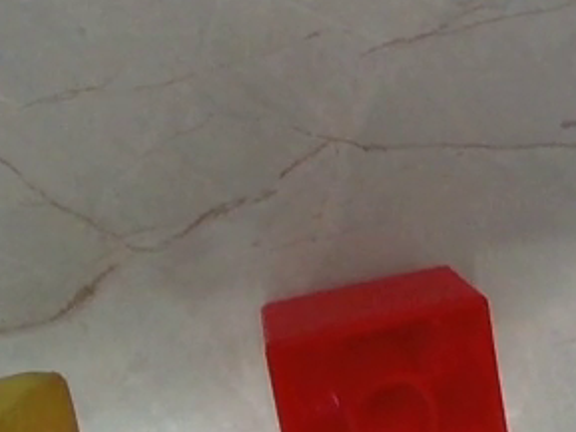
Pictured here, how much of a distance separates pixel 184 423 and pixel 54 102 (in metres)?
0.055

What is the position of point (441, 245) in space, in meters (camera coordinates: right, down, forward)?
(0.026, 0.005, 0.133)

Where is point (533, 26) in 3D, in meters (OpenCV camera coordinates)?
(0.042, -0.032, 0.127)

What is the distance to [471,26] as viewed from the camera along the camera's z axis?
0.415ft

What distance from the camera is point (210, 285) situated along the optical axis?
0.429ft

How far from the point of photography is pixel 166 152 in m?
0.126

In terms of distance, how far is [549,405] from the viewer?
0.139m

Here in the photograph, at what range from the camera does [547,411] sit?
139 millimetres

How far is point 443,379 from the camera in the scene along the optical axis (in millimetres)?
113

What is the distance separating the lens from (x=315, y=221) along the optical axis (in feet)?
0.427

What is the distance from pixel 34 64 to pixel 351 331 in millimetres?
63

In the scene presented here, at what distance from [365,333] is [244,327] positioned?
0.092 ft

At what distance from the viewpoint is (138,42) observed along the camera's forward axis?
0.123 meters

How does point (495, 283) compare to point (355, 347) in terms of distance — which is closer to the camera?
point (355, 347)

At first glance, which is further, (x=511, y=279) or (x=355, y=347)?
(x=511, y=279)

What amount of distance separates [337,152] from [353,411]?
1.60 inches

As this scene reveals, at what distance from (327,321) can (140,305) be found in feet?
0.108

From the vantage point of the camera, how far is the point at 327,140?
0.128 m

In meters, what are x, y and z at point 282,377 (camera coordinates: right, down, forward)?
(0.000, 0.022, 0.111)
